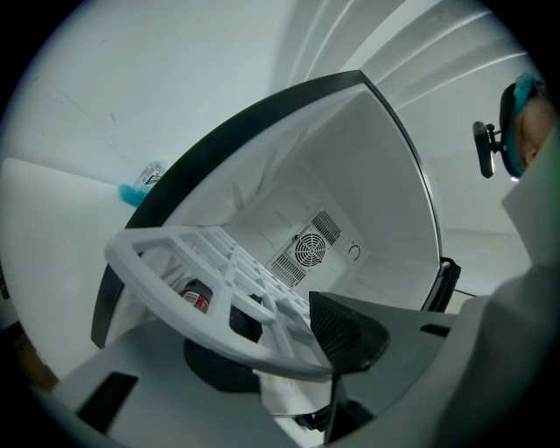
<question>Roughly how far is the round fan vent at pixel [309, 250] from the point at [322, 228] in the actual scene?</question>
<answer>approximately 0.061 meters</answer>
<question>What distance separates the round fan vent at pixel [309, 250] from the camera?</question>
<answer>approximately 0.302 meters</answer>
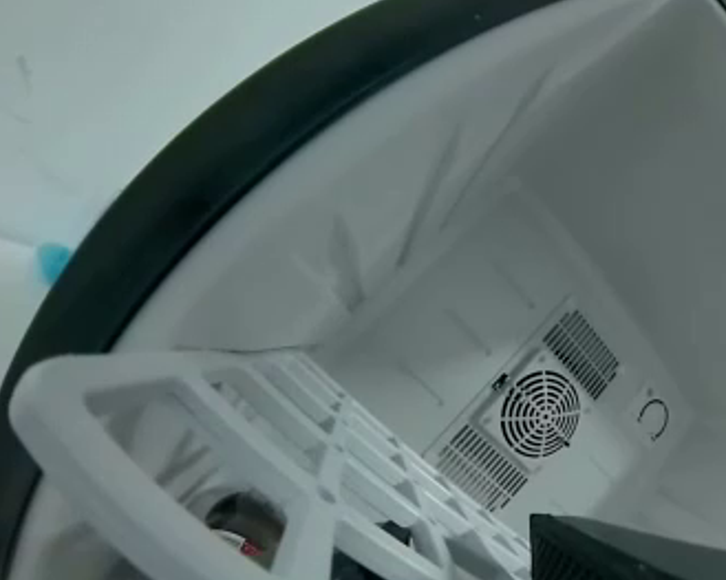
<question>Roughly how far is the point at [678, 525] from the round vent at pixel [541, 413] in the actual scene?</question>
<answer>approximately 0.183 meters</answer>
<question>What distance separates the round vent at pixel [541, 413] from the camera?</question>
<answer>approximately 0.239 meters</answer>
